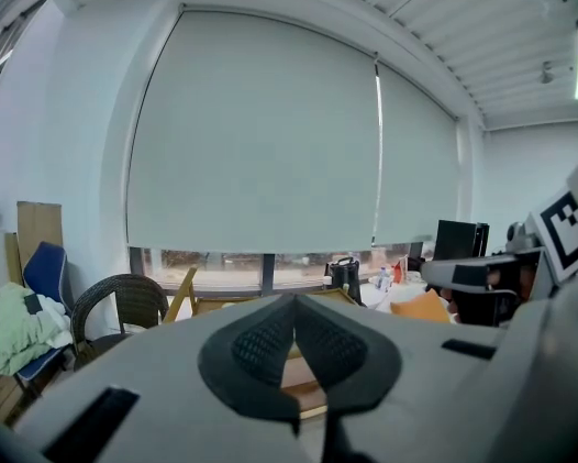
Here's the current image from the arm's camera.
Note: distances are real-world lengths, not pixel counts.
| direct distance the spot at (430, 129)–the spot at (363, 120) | 45.6in |
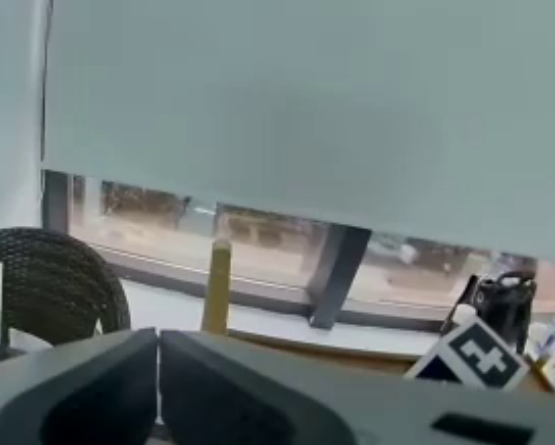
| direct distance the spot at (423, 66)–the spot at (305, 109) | 12.3in |
